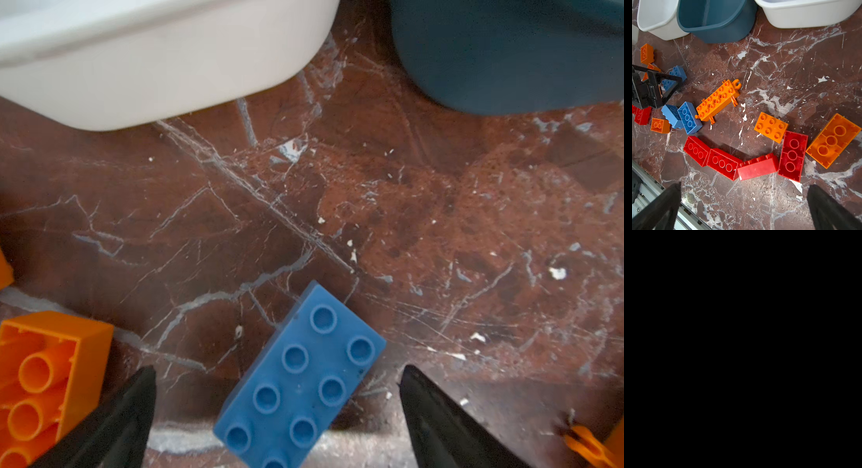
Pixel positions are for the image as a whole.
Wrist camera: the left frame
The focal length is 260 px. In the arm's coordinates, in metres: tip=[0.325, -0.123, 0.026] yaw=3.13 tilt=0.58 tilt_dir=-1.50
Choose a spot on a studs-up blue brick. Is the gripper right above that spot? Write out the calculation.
Studs-up blue brick: at (299, 380)
Spot straight below the gripper: (275, 385)
Gap right in the picture ≈ 0.009 m
Gap up in the picture ≈ 0.002 m
Picture right, in the arm's axes = (cos(yaw), sin(yaw)) = (cos(3.13), sin(3.13)) = (-1.000, 0.012)
Picture up, in the arm's axes = (-sin(yaw), cos(yaw)) = (-0.012, -1.000)
Move = gap right * picture right + gap up * picture up = 0.009 * (-1.000, 0.012) + 0.002 * (-0.012, -1.000) = (-0.009, -0.002) m
New position = tip + move = (0.325, -0.123) + (-0.009, -0.002) = (0.316, -0.125) m
Length of the move = sqrt((-0.009)^2 + (-0.002)^2) = 0.009 m
Lined up (within 0.02 m)? 0.009 < 0.02, so yes
